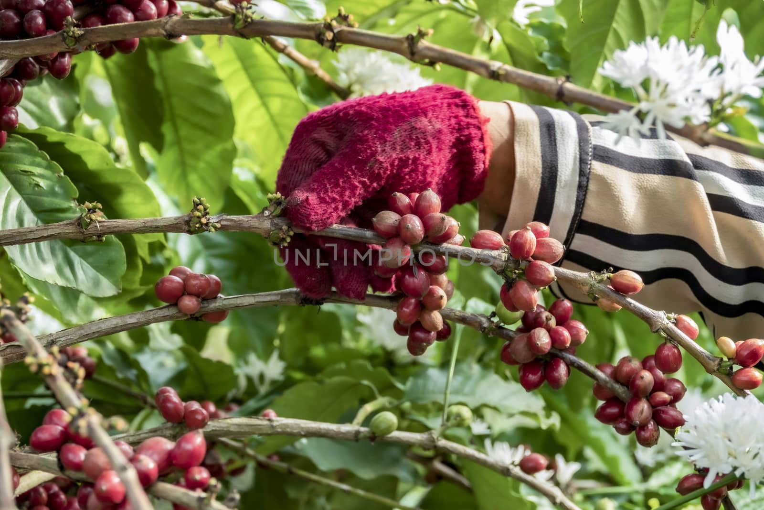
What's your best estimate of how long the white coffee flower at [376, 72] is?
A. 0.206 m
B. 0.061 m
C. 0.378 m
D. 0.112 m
B. 0.061 m
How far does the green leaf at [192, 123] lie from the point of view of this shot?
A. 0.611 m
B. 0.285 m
A. 0.611 m
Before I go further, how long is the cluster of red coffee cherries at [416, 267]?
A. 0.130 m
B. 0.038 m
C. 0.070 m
C. 0.070 m
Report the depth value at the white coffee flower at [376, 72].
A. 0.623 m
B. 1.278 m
A. 0.623 m
